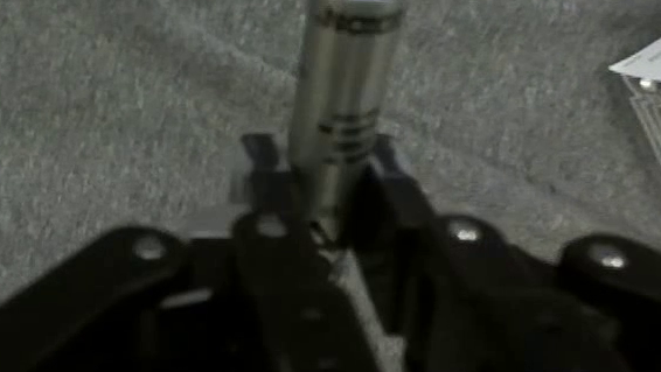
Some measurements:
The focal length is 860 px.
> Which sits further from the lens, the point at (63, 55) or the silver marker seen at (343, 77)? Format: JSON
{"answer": "point at (63, 55)"}
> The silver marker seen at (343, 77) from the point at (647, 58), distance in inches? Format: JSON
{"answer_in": 8}
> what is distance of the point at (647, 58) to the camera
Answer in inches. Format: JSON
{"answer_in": 13}
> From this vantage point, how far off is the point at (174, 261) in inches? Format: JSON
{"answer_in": 5}
